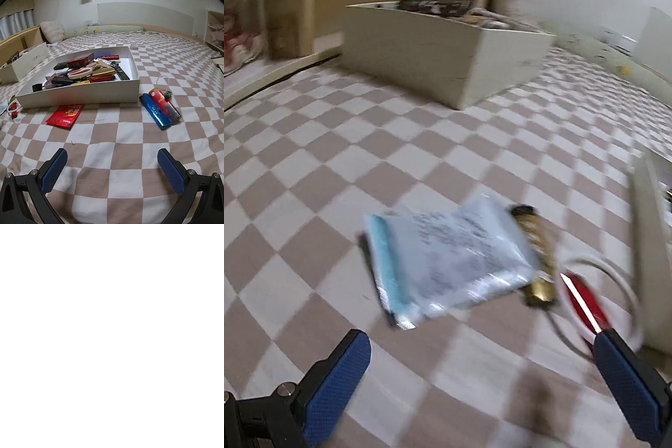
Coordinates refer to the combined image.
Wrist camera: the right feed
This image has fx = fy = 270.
Of the spot at (x=452, y=386) and the gold tube at (x=537, y=262), the one with the larger depth is the gold tube at (x=537, y=262).
A straight line from the gold tube at (x=537, y=262) to the pale blue packet at (x=443, y=257) would be six centimetres long.
The pale blue packet at (x=443, y=257) appears at a camera distance of fifteen centimetres.
Going straight from the spot at (x=452, y=386) to the spot at (x=500, y=243) covers nine centimetres.
In terms of distance to the camera, between the spot at (x=324, y=71) and the spot at (x=590, y=212) the larger belongs to the spot at (x=324, y=71).
From the viewpoint of this photo, the spot at (x=500, y=243) is sixteen centimetres away.
Along the camera's viewing axis, the spot at (x=530, y=339) is thirteen centimetres out.
From the camera's viewpoint, the closer of the spot at (x=547, y=381) and the spot at (x=589, y=123) is the spot at (x=547, y=381).
